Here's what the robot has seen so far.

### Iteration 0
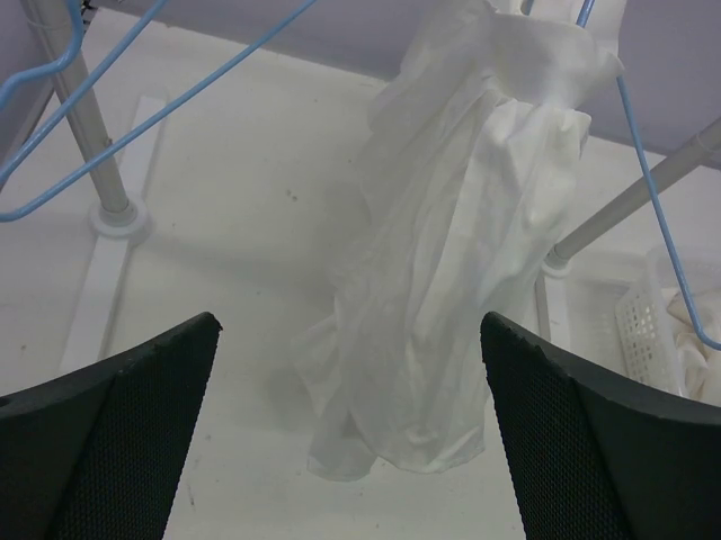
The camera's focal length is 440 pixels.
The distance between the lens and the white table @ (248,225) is 517 mm.
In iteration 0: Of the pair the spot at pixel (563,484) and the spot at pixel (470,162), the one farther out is the spot at pixel (470,162).

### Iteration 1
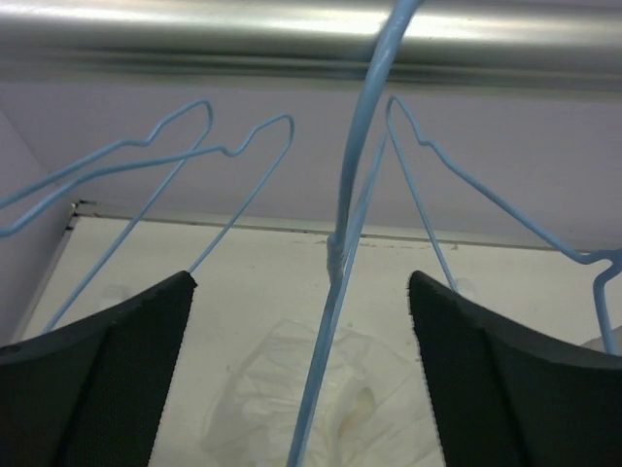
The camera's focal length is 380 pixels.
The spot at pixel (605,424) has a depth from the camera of 57 mm.
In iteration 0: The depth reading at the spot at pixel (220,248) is 498 mm.
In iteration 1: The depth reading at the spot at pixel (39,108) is 509 mm.
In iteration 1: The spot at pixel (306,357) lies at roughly 539 mm from the camera.
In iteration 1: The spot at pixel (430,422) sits 499 mm from the camera.
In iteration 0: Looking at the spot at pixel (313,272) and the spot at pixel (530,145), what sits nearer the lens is the spot at pixel (530,145).
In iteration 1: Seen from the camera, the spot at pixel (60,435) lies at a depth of 78 mm.
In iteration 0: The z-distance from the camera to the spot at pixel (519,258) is 178 mm.
